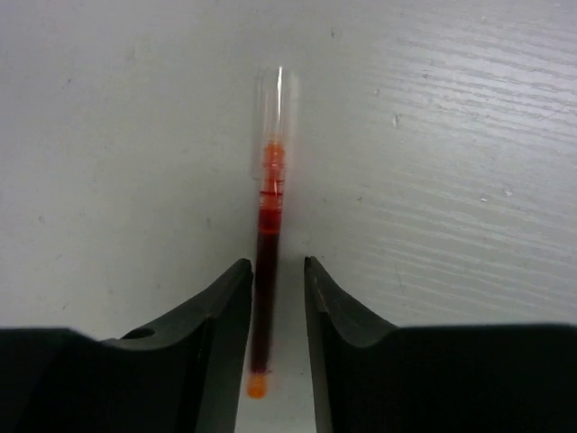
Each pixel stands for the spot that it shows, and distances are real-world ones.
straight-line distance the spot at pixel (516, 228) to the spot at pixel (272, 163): 0.099 meters
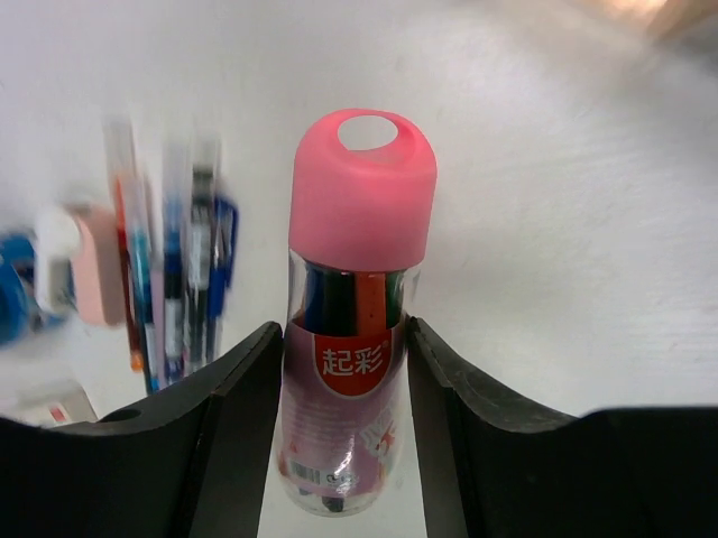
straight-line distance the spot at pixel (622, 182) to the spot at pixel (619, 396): 0.098 meters
